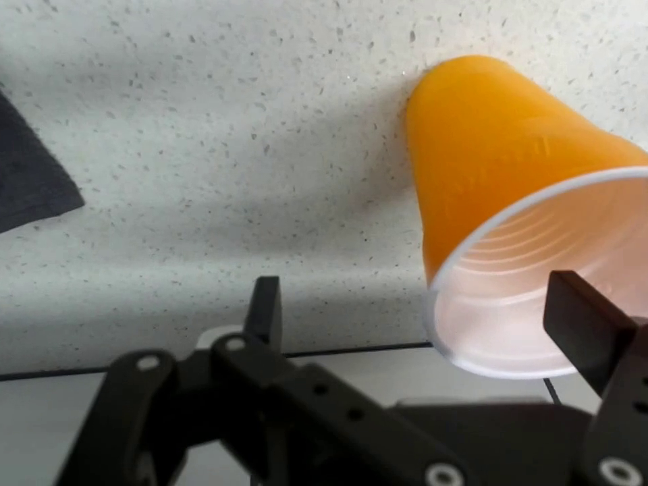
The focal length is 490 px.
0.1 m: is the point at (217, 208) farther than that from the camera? yes
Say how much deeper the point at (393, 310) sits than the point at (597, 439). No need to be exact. 0.26 m
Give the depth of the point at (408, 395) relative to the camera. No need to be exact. 0.34 m
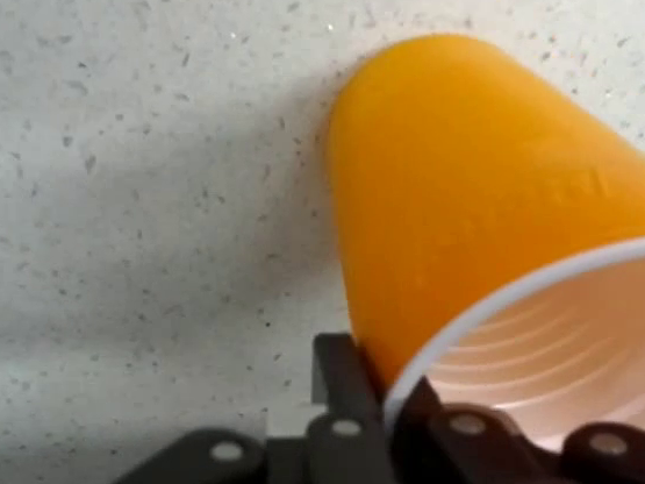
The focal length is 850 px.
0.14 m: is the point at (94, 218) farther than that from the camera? yes
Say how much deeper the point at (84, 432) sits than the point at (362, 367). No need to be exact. 0.15 m
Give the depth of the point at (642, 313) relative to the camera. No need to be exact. 0.20 m
